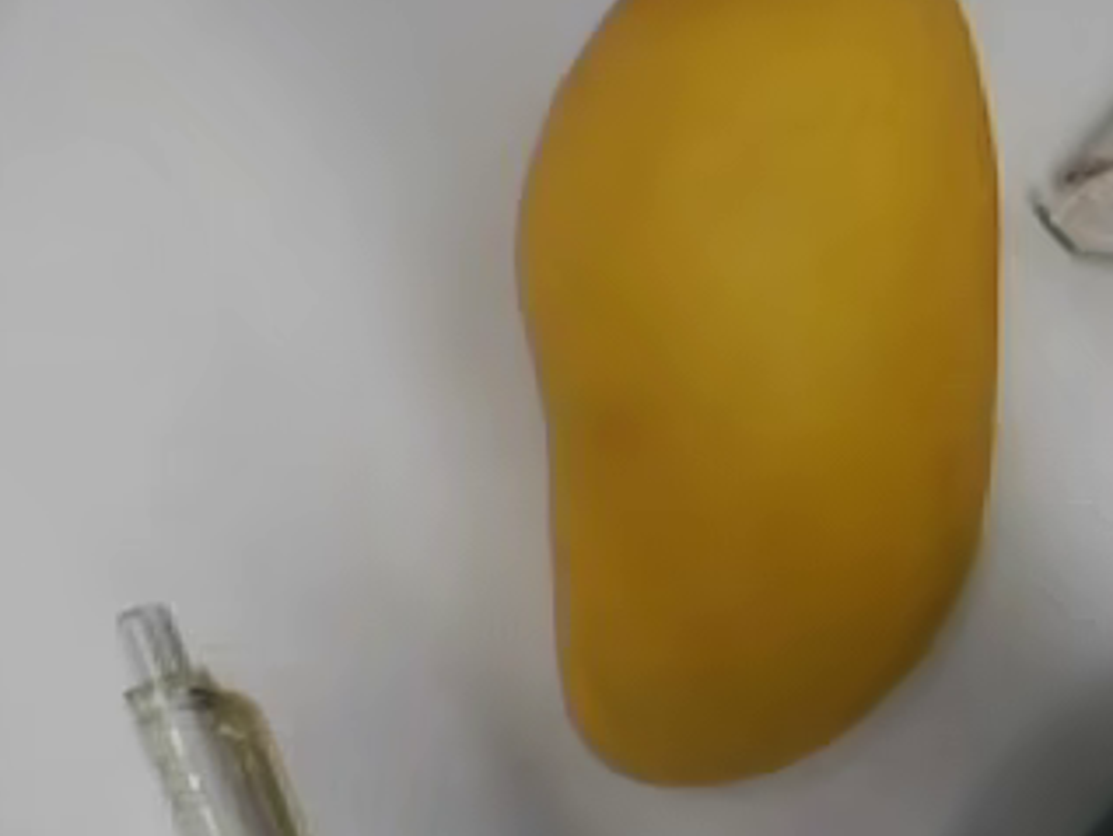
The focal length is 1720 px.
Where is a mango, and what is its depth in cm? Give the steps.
Pixel: (761, 190)
Opposite edges: (533, 346), (995, 346)
Apparent size = 995 − 533 = 462 px
Actual size ≈ 6.0 cm
Depth = focal length × actual size / apparent size = 1720 × 6.0 / 462 = 22.3 cm
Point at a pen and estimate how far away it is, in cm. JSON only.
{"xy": [208, 746], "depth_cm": 24.8}
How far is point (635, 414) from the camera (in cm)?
21.4
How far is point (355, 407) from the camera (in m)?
0.259
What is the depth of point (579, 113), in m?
0.224
